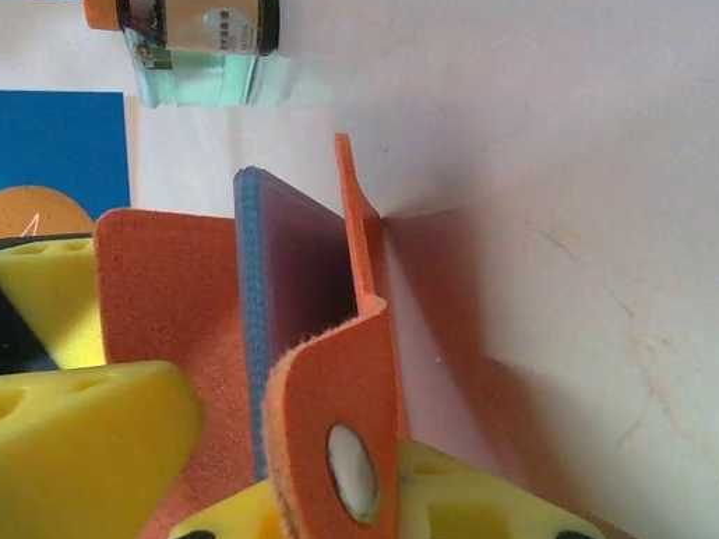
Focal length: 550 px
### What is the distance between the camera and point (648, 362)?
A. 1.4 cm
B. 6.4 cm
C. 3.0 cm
B

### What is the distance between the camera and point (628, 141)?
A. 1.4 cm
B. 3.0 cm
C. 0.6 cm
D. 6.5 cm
D

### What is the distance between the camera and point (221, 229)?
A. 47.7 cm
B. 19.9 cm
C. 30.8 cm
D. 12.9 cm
D

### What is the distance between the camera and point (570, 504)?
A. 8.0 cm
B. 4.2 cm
A

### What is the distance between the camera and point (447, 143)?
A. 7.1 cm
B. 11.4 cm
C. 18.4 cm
B

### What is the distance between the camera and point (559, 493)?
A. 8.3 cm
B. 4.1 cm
A

